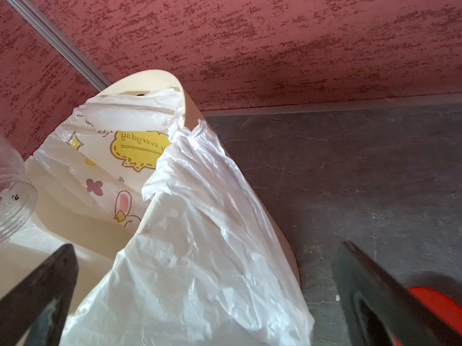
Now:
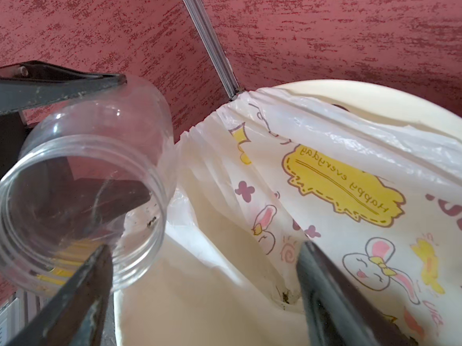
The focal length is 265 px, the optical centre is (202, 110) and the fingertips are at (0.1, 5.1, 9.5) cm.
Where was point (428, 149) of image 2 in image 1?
[168, 101]
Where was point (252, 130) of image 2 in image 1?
[82, 135]
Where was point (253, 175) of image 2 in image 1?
[99, 172]
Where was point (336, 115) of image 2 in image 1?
[127, 100]
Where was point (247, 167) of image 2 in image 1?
[93, 167]
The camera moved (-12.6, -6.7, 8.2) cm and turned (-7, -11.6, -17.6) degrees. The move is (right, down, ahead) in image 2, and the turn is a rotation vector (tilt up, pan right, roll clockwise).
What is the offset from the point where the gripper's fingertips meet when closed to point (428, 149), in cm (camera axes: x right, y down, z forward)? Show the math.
Same point in image 1: (168, 101)
Lens distortion: small
Without the rotation = (168, 101) rotated by (7, 11.6, 17.6) degrees = (230, 67)
Shift in x = 230 - 428 = -198 px
Pixels from centre = 230 - 202 = 28 px
Depth = (focal length * move right - pixels from centre * move ahead) / shift = (265 * (-12.6) - 28 * 8.2) / (-198) = (-3339 - 229.6) / (-198) = -3568.6 / (-198) = 18.0 cm
Right of the camera ≈ 15.4 cm
Down from the camera ≈ 2.5 cm
From the fingertips = (right, down, depth) - fingertips = (15.4, 2.5, 18.0) - (0.1, 5.1, 9.5) = (15.3, -2.6, 8.5) cm
Is that point where the fingertips would close? no
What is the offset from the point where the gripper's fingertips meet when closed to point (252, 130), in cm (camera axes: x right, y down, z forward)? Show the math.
Same point in image 1: (82, 135)
Lens distortion: small
Without the rotation = (82, 135) rotated by (7, 11.6, 17.6) degrees = (144, 75)
Shift in x = 144 - 252 = -108 px
Pixels from centre = 144 - 202 = -58 px
Depth = (focal length * move right - pixels from centre * move ahead) / shift = (265 * (-12.6) - (-58) * 8.2) / (-108) = (-3339 - (-475.6)) / (-108) = -2863.4 / (-108) = 26.5 cm
Right of the camera ≈ 5.0 cm
Down from the camera ≈ 1.8 cm
From the fingertips = (right, down, depth) - fingertips = (5.0, 1.8, 26.5) - (0.1, 5.1, 9.5) = (4.9, -3.3, 17.0) cm
Is that point where the fingertips would close? no
